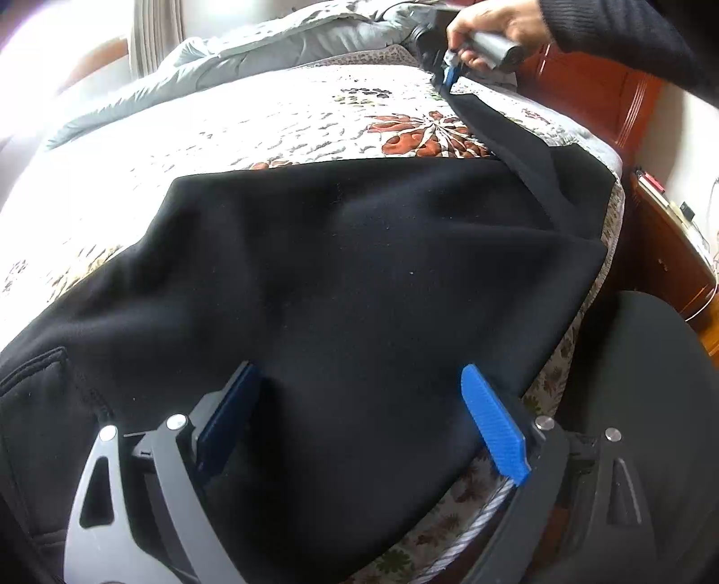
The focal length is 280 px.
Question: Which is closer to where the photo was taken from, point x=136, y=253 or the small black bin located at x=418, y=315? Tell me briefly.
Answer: I don't see any small black bin in this image.

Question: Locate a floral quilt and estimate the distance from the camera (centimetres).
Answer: x=270, y=117, 28.8 cm

